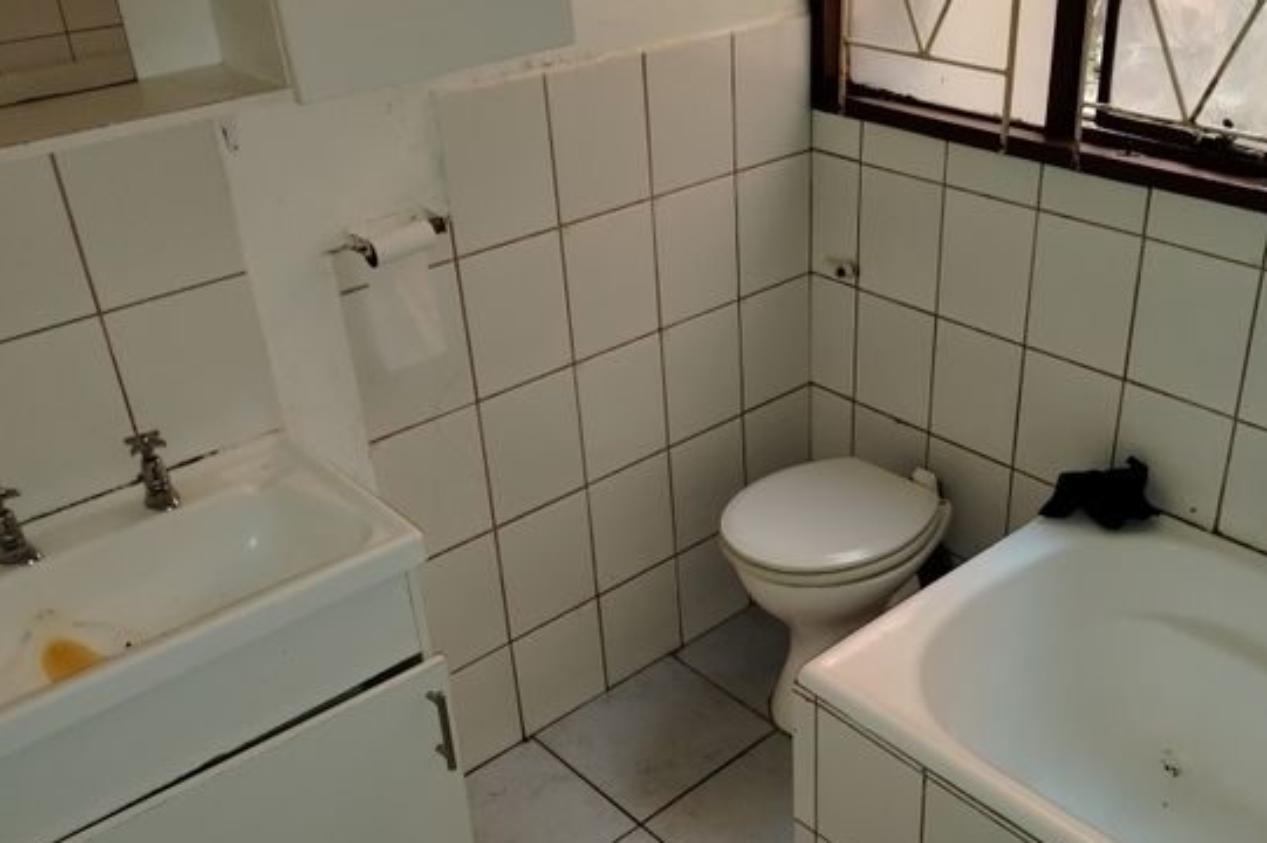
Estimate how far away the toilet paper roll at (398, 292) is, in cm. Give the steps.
Edge pixels: (400, 223), (420, 362)
Physical span ≈ 20.8 cm
Span in the image = sqrt((420 - 400)^2 + (362 - 223)^2) = 140 px
Focal length ≈ 1300 px
Depth = focal length * physical span / span in the image = 1300 * 20.8 / 140 = 193.1 cm
